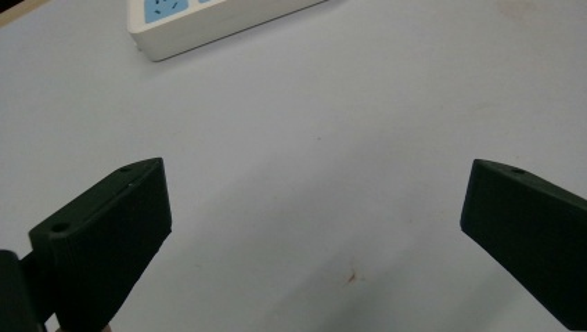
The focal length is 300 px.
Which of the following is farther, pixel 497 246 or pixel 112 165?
pixel 112 165

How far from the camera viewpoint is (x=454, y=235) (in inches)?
5.46

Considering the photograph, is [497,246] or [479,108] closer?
[497,246]

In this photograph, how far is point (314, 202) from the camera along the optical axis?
158mm

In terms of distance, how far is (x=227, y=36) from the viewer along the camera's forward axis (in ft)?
0.78

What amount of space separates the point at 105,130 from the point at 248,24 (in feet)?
0.43

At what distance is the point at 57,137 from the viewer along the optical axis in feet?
0.72

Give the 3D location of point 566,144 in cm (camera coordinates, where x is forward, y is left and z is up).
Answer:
(14.9, -13.7, 1.1)

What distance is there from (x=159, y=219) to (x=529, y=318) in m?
0.14

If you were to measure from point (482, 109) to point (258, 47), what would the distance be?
155 mm

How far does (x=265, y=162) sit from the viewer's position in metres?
0.18

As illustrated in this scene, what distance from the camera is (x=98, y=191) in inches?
2.79

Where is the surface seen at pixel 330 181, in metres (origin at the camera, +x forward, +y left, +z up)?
(0.163, -0.020, -0.008)

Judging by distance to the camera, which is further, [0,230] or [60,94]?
[60,94]

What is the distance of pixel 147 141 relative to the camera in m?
0.20

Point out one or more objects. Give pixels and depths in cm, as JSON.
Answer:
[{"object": "strip", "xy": [208, 24], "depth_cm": 22.3}]

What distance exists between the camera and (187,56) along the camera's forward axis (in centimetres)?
23.5

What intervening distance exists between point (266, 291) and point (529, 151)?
0.15 meters
